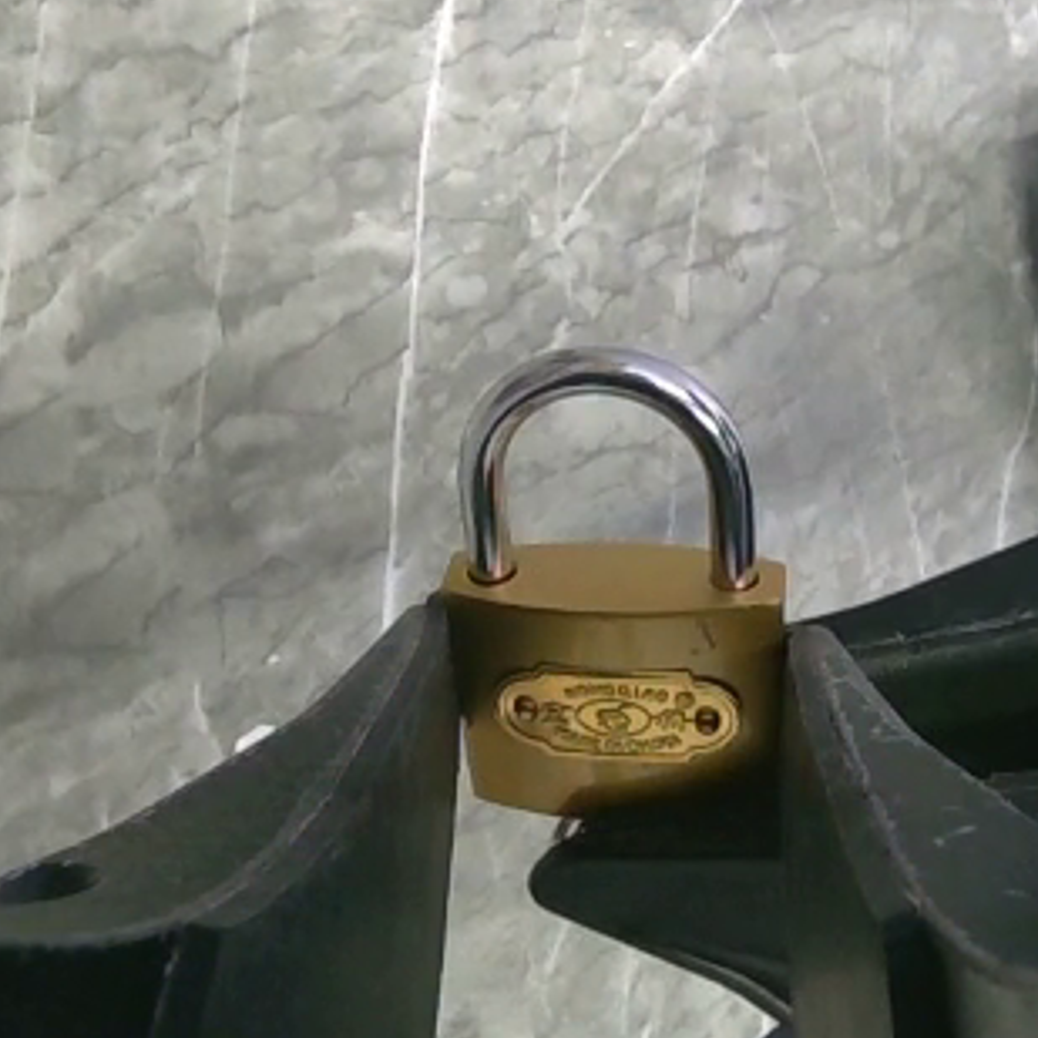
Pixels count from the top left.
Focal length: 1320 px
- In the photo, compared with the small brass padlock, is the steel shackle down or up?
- up
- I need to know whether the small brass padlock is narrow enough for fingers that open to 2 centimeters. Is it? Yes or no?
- no
